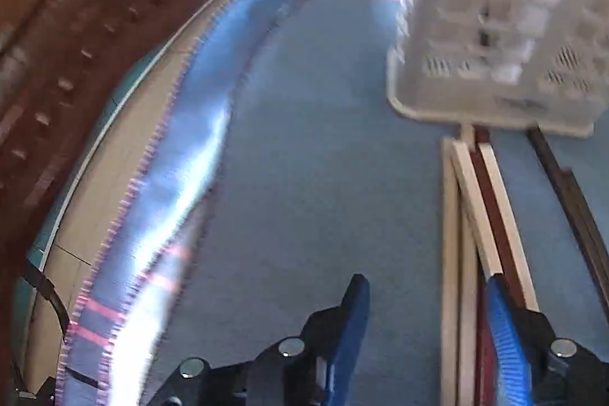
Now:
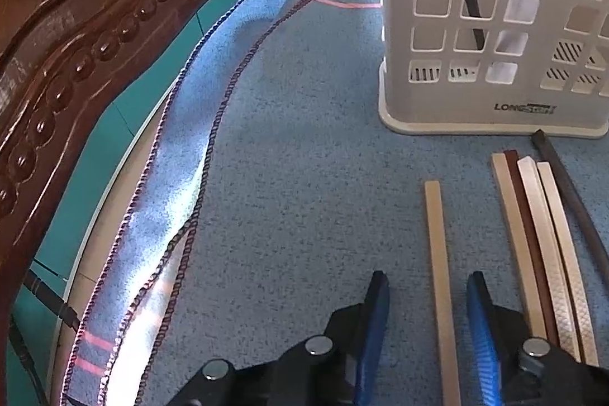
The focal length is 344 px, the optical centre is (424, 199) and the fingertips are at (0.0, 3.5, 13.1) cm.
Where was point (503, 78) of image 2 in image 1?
[507, 77]
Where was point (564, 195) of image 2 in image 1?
[556, 189]
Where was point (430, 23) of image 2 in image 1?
[449, 23]
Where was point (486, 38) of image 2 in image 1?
[498, 40]
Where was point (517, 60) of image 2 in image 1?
[523, 63]
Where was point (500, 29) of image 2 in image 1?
[512, 34]
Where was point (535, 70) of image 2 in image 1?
[537, 73]
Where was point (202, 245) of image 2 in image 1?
[220, 212]
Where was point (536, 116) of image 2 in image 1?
[530, 114]
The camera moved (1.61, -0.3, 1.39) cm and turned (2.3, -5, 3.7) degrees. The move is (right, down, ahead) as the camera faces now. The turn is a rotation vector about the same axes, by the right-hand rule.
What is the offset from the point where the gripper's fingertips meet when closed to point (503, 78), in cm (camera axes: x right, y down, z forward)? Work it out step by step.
Same point in image 1: (507, 77)
Lens distortion: small
Without the rotation = (507, 77) rotated by (-2.3, 5, -3.7) degrees = (530, 84)
Shift in x = 530 − 503 = 27 px
Pixels from centre = 530 − 424 = 106 px
Depth = (focal length × move right − pixels from centre × move ahead) / shift = (344 × 1.61 − 106 × 1.39) / 27 = (553.84 − 147.34) / 27 = 406.5 / 27 = 15.1 cm
Right of the camera ≈ 3.7 cm
Down from the camera ≈ -5.7 cm
From the fingertips = (right, down, depth) − fingertips = (3.7, -5.7, 15.1) − (0.0, 3.5, 13.1) = (3.7, -9.2, 2.0) cm
Is that point where the fingertips would close? no
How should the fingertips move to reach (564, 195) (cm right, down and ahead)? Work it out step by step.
Same point in image 1: (556, 189)
Lens distortion: too large to triangulate
Depth ≈ 15.6 cm
Right of the camera ≈ 6.7 cm
Down from the camera ≈ -0.2 cm
From the fingertips = (right, down, depth) − fingertips = (6.7, -0.2, 15.6) − (0.0, 3.5, 13.1) = (6.7, -3.7, 2.5) cm
Is that point where the fingertips would close? no
